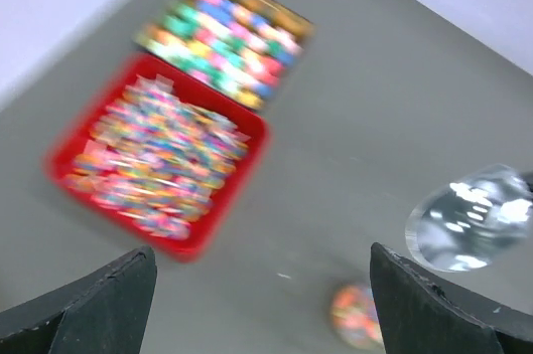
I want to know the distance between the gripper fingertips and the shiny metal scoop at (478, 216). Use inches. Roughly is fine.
About 8 inches.
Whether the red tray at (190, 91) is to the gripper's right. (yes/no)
No.
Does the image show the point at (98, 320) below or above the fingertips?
Below.
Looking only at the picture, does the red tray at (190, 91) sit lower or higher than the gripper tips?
Higher.
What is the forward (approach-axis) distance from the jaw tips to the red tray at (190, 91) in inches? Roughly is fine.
About 13 inches.
